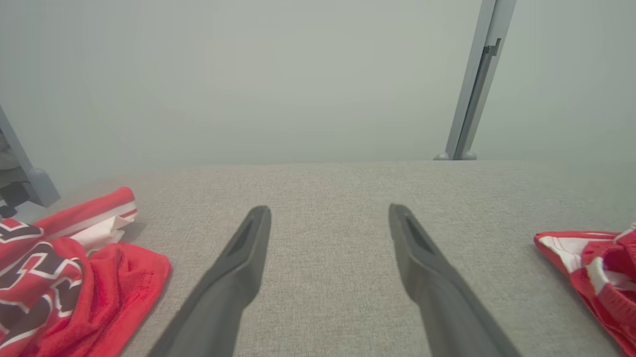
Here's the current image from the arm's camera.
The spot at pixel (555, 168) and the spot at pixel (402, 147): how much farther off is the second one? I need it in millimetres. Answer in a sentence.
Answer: Relative to the spot at pixel (555, 168), the spot at pixel (402, 147) is further back by 310 millimeters.
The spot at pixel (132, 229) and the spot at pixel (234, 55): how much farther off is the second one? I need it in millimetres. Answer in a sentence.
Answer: Relative to the spot at pixel (132, 229), the spot at pixel (234, 55) is further back by 293 millimeters.
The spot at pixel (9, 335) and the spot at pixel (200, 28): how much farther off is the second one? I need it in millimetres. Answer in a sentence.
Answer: Relative to the spot at pixel (9, 335), the spot at pixel (200, 28) is further back by 405 millimeters.
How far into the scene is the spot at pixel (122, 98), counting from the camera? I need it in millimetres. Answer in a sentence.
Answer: The distance between the lens and the spot at pixel (122, 98) is 620 millimeters.
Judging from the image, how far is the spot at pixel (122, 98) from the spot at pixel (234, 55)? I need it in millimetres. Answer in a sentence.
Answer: The distance from the spot at pixel (122, 98) to the spot at pixel (234, 55) is 246 millimeters.
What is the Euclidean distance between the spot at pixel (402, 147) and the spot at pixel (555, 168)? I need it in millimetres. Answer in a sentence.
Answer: The distance from the spot at pixel (402, 147) to the spot at pixel (555, 168) is 345 millimeters.
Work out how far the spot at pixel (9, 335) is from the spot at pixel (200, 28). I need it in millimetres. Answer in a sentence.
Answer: Measured in 3D, the distance from the spot at pixel (9, 335) to the spot at pixel (200, 28) is 547 millimeters.
